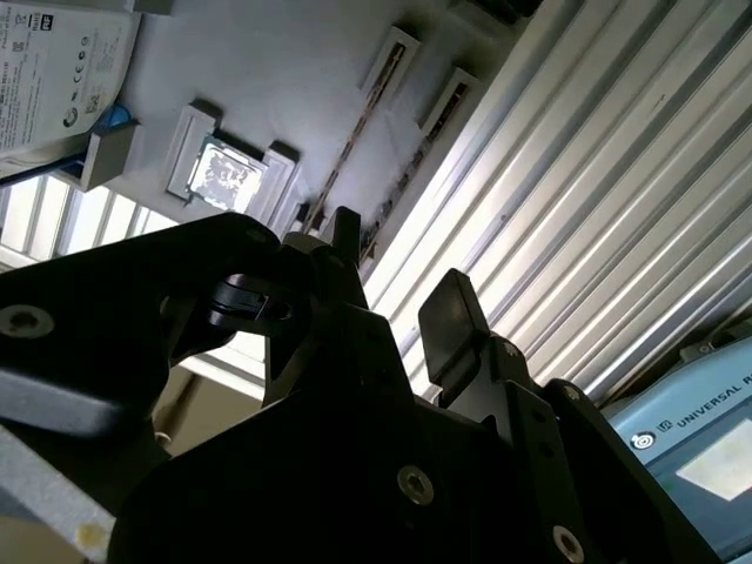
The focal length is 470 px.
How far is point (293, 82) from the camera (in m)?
0.247
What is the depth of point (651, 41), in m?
0.240
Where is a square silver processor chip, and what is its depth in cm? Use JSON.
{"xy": [226, 181], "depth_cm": 26.1}
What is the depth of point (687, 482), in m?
0.350
